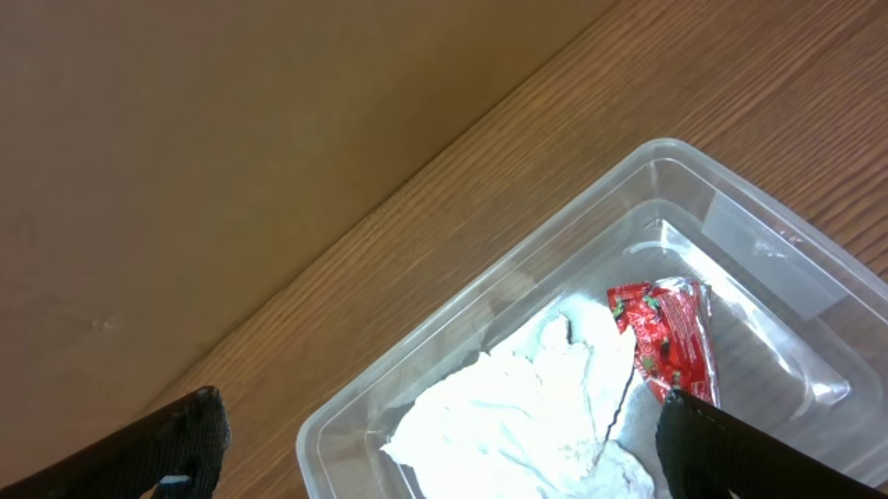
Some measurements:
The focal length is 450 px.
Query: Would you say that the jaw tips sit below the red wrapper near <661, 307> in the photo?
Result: Yes
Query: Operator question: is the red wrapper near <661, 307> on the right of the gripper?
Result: Yes
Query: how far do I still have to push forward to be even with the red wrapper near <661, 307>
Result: 19.4 cm
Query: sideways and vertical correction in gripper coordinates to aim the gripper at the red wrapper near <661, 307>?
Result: Right: 15.1 cm, then down: 9.5 cm
